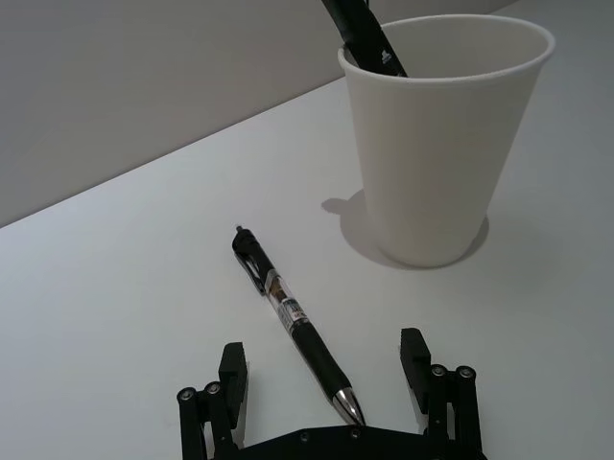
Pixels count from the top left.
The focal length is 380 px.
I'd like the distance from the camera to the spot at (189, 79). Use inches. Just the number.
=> 13.3
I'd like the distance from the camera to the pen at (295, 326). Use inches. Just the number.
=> 8.2
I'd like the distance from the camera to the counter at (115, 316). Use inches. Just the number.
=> 9.3
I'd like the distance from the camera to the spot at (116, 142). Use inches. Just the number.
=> 12.9
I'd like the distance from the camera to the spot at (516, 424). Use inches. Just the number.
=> 6.8
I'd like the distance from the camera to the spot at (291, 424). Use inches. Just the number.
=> 7.3
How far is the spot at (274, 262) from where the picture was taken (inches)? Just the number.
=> 10.2
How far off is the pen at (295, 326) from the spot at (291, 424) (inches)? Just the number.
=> 1.9
